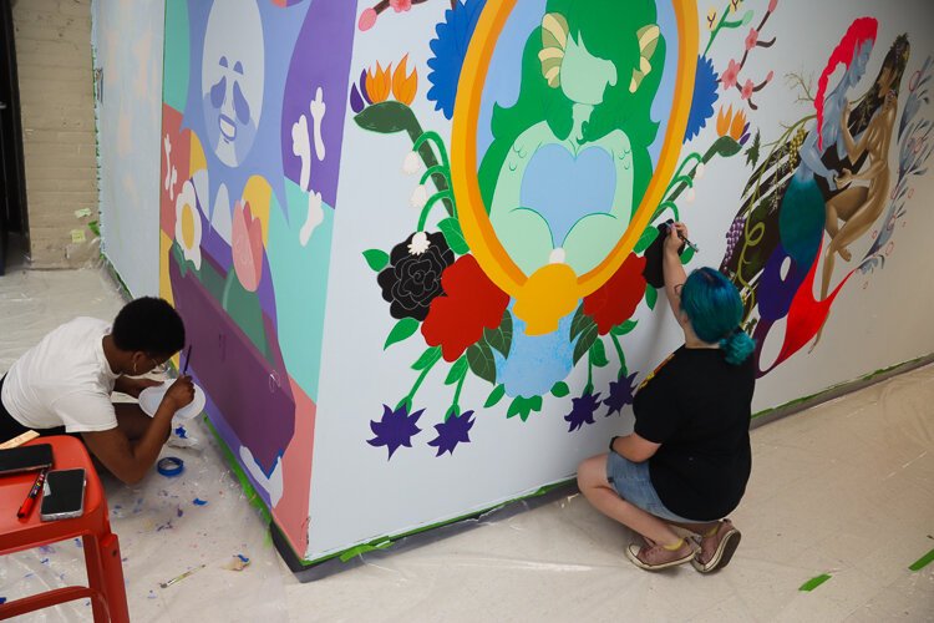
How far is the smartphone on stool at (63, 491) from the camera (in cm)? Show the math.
Opposite edges: (63, 469), (63, 519)
Real size across the view ≈ 9.1 cm
Apparent size = 519 - 469 = 50 px
Focal length ≈ 680 px
Depth = focal length · real size / apparent size = 680 · 9.1 / 50 = 123.8 cm
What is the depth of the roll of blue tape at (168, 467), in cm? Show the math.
Opposite edges: (156, 467), (184, 467)
Real size across the view ≈ 9.6 cm
Apparent size = 184 - 156 = 28 px
Depth = focal length · real size / apparent size = 680 · 9.6 / 28 = 233.1 cm
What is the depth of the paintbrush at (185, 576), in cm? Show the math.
Opposite edges: (160, 587), (206, 565)
Real size across the view ≈ 13.9 cm
Apparent size = √((206 - 160)² + (587 - 565)²) = 51 px
Depth = focal length · real size / apparent size = 680 · 13.9 / 51 = 185.3 cm
